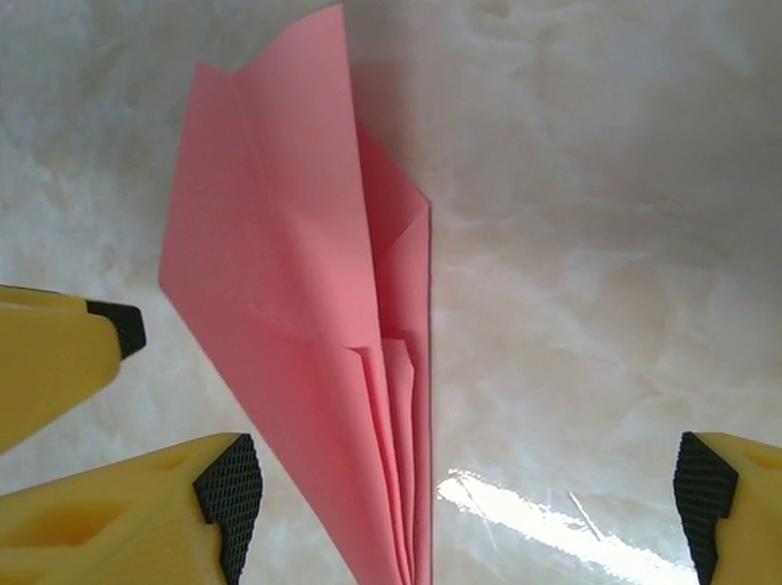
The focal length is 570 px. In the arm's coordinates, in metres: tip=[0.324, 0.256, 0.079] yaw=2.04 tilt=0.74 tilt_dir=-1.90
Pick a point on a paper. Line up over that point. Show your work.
Paper: at (295, 254)
Where the gripper would land: (606, 390)
Gap right in the picture ≈ -0.097 m
Gap up in the picture ≈ 0.038 m
Picture right, in the arm's axes = (cos(yaw), sin(yaw)) = (cos(2.04), sin(2.04)) = (-0.452, 0.892)
Picture up, in the arm's axes = (-sin(yaw), cos(yaw)) = (-0.892, -0.452)
Move = gap right × picture right + gap up × picture up = -0.097 × (-0.452, 0.892) + 0.038 × (-0.892, -0.452) = (0.010, -0.104) m
New position = tip + move = (0.324, 0.256) + (0.010, -0.104) = (0.334, 0.152) m
Length of the move = √(0.010² + (-0.104)²) = 0.104 m
Already lined up (within 0.02 m)? 0.104 ≥ 0.02, so no
